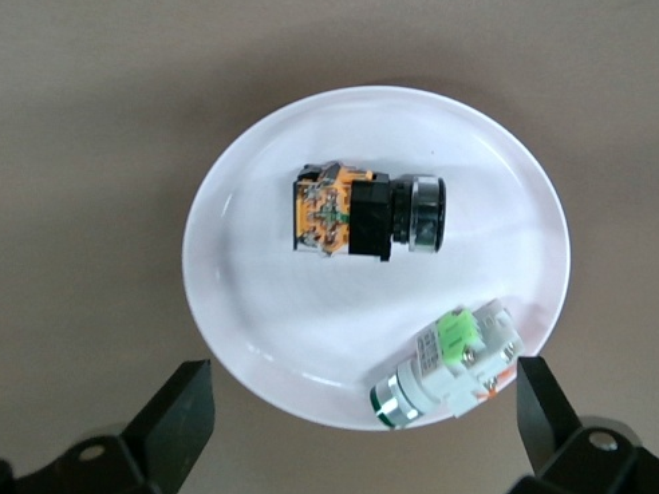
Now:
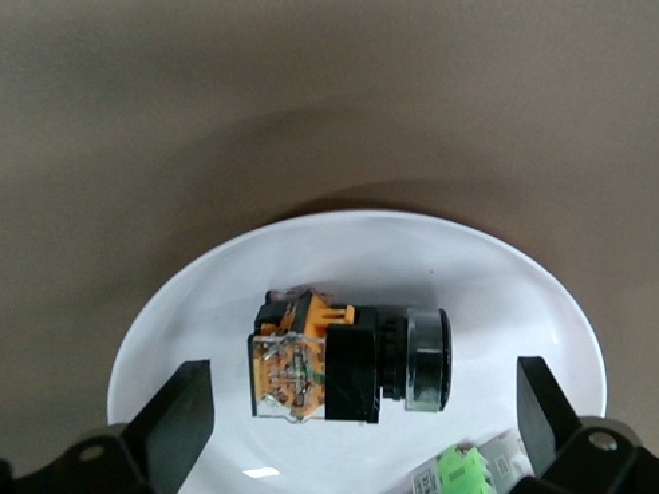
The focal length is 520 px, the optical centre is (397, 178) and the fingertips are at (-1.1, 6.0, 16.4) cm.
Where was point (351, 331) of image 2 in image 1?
[370, 183]
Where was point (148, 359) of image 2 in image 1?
[213, 220]
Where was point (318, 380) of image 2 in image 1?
[344, 220]
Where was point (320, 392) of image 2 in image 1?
[345, 231]
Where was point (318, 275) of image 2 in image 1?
[345, 148]
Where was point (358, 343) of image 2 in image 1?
[375, 191]
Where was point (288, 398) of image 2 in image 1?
[321, 235]
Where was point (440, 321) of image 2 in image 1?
[437, 185]
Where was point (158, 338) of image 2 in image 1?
[220, 201]
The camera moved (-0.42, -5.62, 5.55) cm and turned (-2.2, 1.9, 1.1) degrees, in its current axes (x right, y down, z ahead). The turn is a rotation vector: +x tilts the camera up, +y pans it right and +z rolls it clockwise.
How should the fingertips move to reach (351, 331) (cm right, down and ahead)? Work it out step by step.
Same point in image 1: (370, 183)
Lens distortion: small
With the camera's turn undone = (370, 183) rotated by (2.2, -1.9, -1.1) degrees = (353, 164)
Disparity in y = 164 - 331 = -167 px
Pixels from centre = 164 - 178 = -14 px
Depth = (focal length * move down - pixels from centre * move ahead) / disparity = (520 * (-5.62) - (-14) * 5.55) / (-167) = (-2922.4 - (-77.7)) / (-167) = -2844.7 / (-167) = 17.0 cm
Right of the camera = (x - centre x) * depth / focal length = (351 - 397) * 17.0 / 520 = -1.5 cm
Down from the camera = (y - centre y) * depth / focal length = (331 - 178) * 17.0 / 520 = 5.0 cm
Offset = (right, down, depth) - fingertips = (-1.5, 5.0, 17.0) - (-1.1, 6.0, 16.4) = (-0.4, -1.0, 0.6) cm
Would the fingertips close on that exact spot? maybe
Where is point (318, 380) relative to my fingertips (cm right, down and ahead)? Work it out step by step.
Same point in image 1: (344, 220)
Lens distortion: small
With the camera's turn undone = (344, 220) rotated by (2.2, -1.9, -1.1) degrees = (327, 201)
Disparity in y = 201 - 380 = -179 px
Pixels from centre = 201 - 178 = 23 px
Depth = (focal length * move down - pixels from centre * move ahead) / disparity = (520 * (-5.62) - 23 * 5.55) / (-179) = (-2922.4 - 127.65) / (-179) = -3050.05 / (-179) = 17.0 cm
Right of the camera = (x - centre x) * depth / focal length = (318 - 397) * 17.0 / 520 = -2.6 cm
Down from the camera = (y - centre y) * depth / focal length = (380 - 178) * 17.0 / 520 = 6.6 cm
Offset = (right, down, depth) - fingertips = (-2.6, 6.6, 17.0) - (-1.1, 6.0, 16.4) = (-1.5, 0.6, 0.6) cm
Would the fingertips close on that exact spot? maybe
